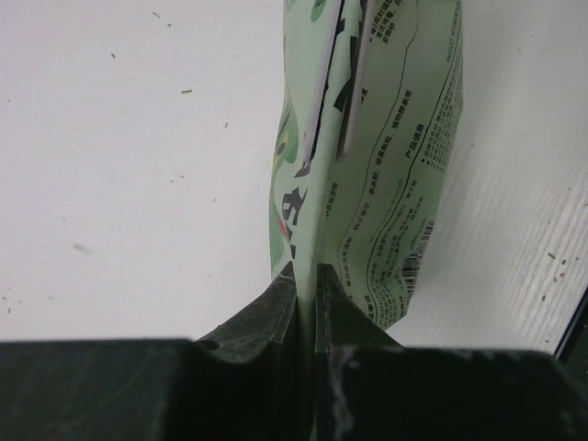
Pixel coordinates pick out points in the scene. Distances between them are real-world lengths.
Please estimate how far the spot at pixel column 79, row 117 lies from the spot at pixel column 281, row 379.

roughly 42.5 cm

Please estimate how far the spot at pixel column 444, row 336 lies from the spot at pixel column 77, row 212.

roughly 37.3 cm

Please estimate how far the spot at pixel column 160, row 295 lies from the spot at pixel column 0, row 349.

roughly 37.3 cm

